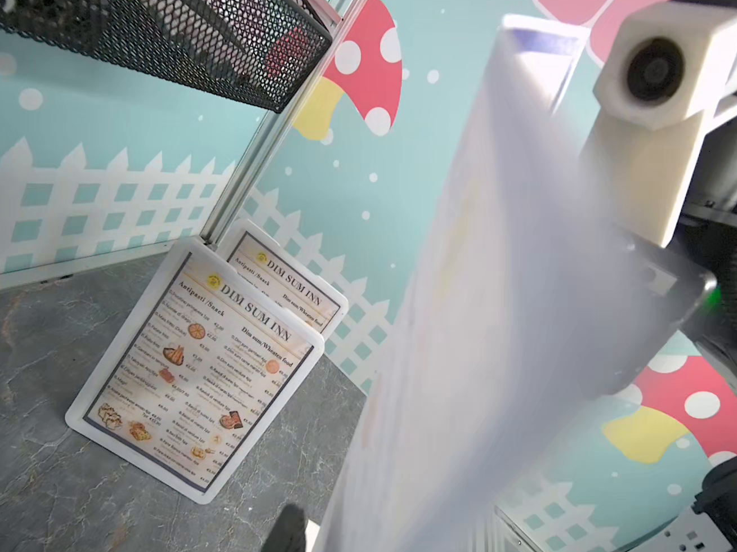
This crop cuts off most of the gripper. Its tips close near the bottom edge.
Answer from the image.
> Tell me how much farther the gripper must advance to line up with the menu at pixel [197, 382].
24.4 centimetres
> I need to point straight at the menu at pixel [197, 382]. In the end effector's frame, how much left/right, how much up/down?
left 14.9 centimetres, down 14.2 centimetres
